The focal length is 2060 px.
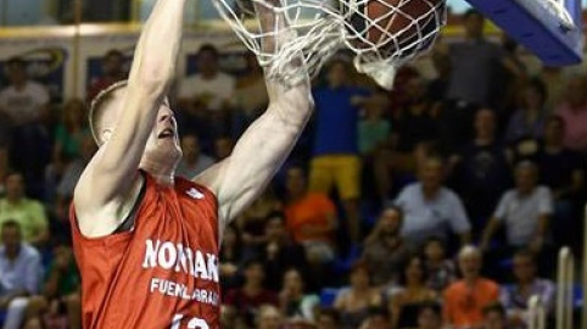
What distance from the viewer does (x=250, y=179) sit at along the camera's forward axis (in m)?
6.07

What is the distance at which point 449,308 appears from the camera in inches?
535

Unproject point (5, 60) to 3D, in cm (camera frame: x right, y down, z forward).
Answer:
(-282, -102, 2016)

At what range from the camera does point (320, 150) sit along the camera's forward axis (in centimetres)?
1564

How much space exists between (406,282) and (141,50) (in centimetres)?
861

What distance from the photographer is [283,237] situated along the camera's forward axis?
1476 cm

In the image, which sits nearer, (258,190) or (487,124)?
(258,190)

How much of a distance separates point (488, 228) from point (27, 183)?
15.5 feet

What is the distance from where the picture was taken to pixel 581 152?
49.7ft

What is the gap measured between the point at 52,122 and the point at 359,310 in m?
4.61

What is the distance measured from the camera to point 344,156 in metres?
15.5

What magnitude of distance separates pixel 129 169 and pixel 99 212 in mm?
202

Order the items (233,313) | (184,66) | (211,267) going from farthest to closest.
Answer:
(184,66), (233,313), (211,267)

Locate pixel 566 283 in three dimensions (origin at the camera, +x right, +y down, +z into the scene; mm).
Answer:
(1787, 777, 13526)

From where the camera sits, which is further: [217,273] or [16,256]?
[16,256]

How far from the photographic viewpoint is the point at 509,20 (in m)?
6.20

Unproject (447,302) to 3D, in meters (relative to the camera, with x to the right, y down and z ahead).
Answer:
(1.01, 0.91, 13.60)

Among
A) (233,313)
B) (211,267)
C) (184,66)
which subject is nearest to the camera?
(211,267)

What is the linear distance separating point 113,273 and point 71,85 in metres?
14.2

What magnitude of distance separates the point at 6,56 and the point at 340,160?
573 centimetres

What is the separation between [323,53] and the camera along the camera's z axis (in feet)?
20.2

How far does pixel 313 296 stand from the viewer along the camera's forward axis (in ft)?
47.0

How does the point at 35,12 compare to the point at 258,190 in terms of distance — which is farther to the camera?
the point at 35,12
